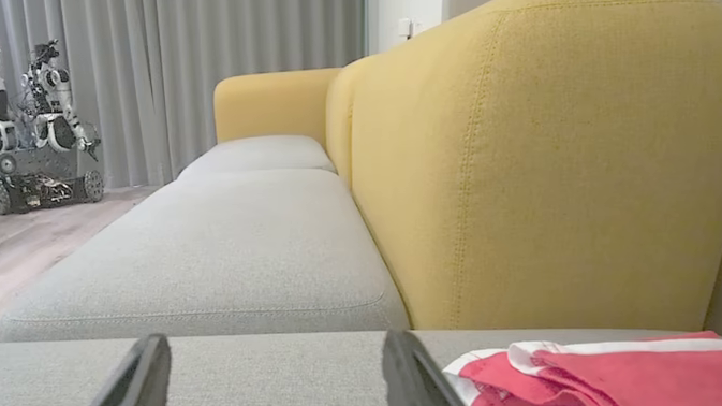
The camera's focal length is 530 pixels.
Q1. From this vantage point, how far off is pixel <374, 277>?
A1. 737 mm

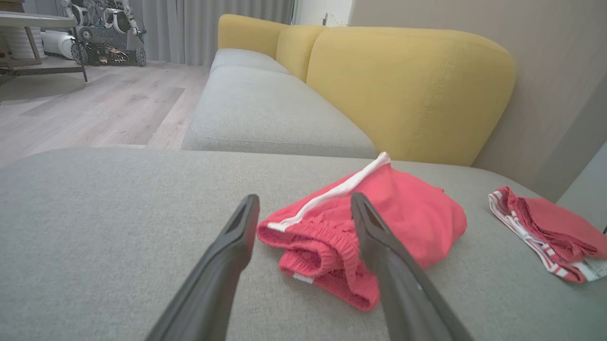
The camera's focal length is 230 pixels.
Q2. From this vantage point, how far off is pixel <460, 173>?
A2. 545 mm

